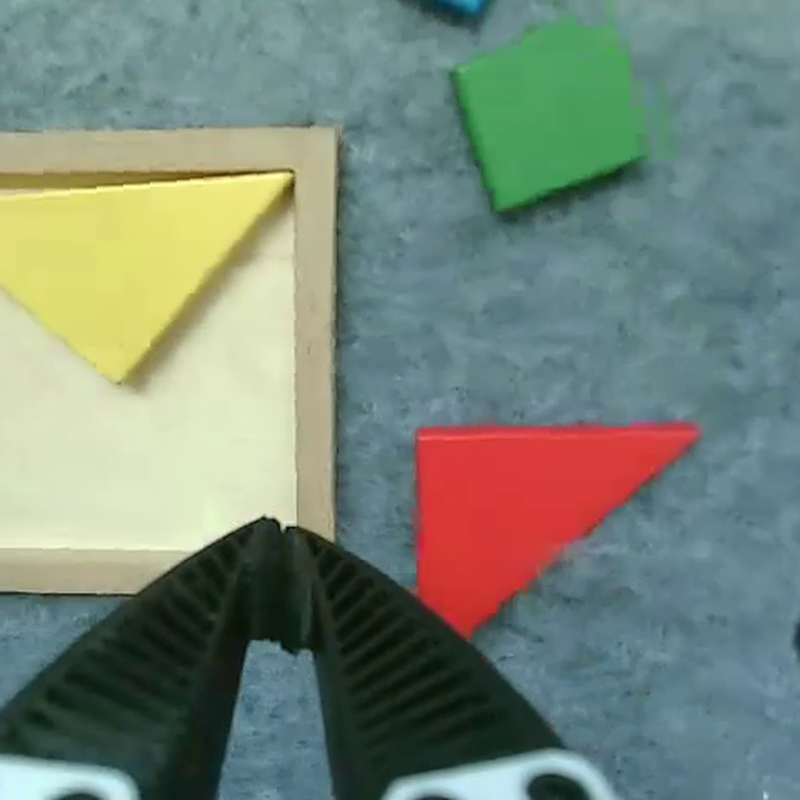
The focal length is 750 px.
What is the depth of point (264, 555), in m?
0.11
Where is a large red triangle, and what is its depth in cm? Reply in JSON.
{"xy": [510, 487], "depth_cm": 18.7}
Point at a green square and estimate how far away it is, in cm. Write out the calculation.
Location: (550, 112)
Edge pixels: (470, 139), (631, 79)
Apparent size = sqrt((631 - 470)^2 + (139 - 79)^2) = 172 px
Actual size ≈ 3.6 cm
Distance = focal length * actual size / apparent size = 750 * 3.6 / 172 = 15.7 cm
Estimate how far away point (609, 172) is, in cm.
17.8
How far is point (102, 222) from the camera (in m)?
0.18
